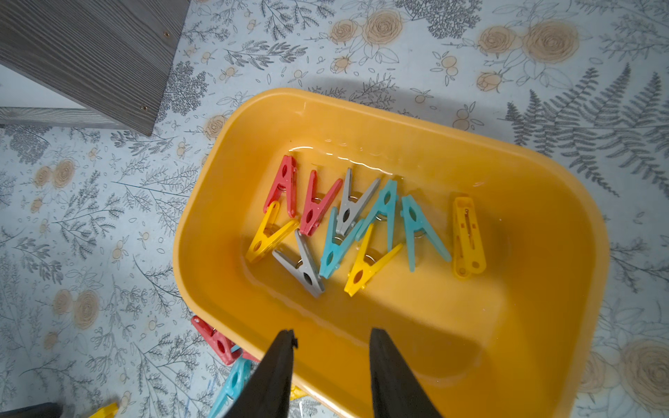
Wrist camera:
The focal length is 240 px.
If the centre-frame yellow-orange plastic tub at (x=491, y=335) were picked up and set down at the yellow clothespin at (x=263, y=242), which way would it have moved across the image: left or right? left
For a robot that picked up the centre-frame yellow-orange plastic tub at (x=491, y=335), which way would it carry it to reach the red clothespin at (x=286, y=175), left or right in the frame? left
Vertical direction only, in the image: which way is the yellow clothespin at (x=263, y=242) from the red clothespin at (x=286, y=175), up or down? down
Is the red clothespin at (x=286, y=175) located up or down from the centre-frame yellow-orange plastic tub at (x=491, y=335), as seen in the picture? up
